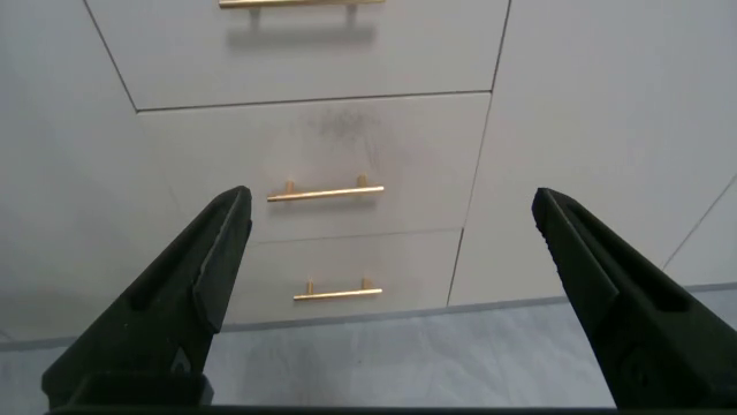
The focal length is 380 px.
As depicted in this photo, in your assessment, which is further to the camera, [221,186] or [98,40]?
[221,186]

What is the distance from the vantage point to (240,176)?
474mm

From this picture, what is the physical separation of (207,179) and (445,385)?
570 millimetres

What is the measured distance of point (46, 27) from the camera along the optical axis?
338 mm

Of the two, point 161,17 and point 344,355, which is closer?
point 161,17

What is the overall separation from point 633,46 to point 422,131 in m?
0.244

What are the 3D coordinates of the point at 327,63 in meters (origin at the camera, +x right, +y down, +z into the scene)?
(-0.041, -0.149, 0.386)

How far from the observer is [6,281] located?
60.2 cm

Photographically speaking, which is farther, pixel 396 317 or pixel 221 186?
pixel 396 317

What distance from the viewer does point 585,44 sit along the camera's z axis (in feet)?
1.291

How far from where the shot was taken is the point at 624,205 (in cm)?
58.3

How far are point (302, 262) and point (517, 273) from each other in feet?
1.283

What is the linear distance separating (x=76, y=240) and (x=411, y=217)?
1.612 feet

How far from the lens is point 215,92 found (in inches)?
15.59

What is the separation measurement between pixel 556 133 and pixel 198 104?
431mm

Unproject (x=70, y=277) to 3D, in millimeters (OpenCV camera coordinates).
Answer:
(-484, 113, 602)

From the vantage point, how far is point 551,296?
79.4 centimetres

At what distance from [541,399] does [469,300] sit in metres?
0.223

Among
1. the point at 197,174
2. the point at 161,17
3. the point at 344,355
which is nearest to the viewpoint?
the point at 161,17

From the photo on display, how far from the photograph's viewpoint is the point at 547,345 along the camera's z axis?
755mm

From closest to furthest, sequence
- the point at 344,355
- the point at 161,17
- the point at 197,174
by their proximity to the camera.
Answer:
the point at 161,17, the point at 197,174, the point at 344,355

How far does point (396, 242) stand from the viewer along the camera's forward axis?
0.588 metres

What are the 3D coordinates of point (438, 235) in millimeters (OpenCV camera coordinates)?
(112, 44, 588)
